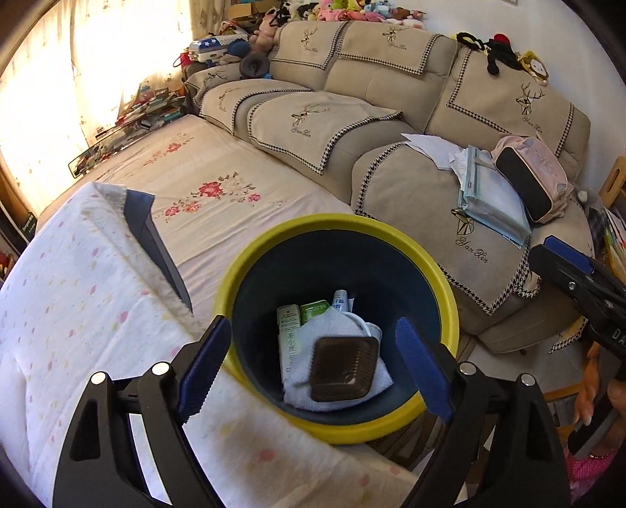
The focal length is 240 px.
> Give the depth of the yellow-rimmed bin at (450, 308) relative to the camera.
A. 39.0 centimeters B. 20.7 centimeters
B
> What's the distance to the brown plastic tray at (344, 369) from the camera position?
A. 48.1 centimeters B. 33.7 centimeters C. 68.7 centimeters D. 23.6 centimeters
D
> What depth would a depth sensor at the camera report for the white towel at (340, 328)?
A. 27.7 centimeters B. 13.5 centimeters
A
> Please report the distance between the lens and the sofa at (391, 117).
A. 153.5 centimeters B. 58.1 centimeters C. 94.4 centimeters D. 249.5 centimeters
C
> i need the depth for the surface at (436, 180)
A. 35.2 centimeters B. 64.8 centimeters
B
